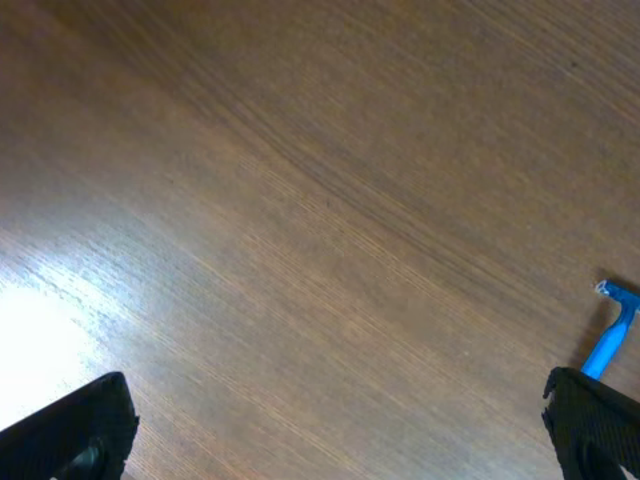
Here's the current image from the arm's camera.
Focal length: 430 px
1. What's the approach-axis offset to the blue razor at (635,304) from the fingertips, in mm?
approximately 185 mm
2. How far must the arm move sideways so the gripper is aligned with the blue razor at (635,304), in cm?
21 cm right
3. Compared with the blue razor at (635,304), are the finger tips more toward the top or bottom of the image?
bottom
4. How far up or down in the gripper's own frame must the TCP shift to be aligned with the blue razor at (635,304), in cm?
10 cm down
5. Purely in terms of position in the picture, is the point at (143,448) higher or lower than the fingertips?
lower
